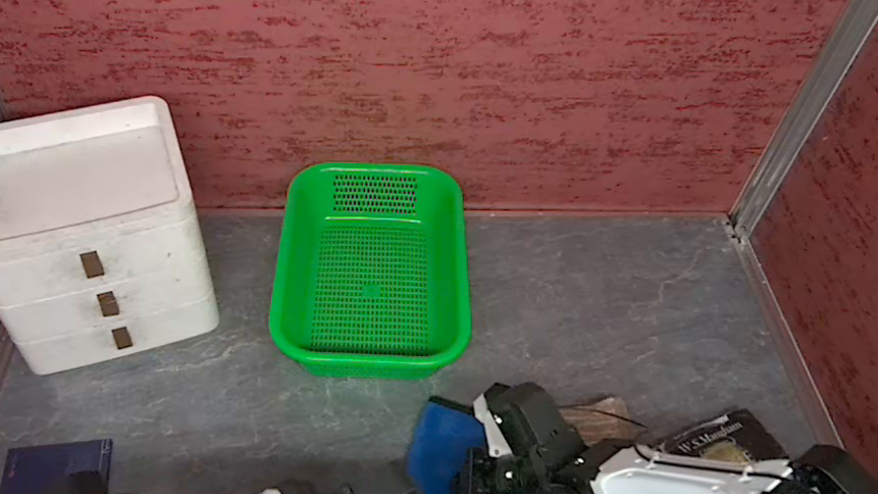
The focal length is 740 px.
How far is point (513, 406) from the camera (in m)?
0.750
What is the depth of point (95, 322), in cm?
97.8
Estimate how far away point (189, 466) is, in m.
0.951
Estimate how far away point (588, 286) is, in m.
1.151
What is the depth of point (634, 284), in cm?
115.1
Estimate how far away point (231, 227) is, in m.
1.225
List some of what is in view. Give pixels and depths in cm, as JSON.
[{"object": "white three-drawer cabinet", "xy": [81, 225], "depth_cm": 88.0}, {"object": "green plastic basket", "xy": [371, 264], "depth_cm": 115.2}]
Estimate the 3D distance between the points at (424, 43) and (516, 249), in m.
0.372
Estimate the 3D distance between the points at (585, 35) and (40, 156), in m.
0.748
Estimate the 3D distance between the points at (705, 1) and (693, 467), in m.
0.677
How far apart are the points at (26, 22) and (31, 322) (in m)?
0.408
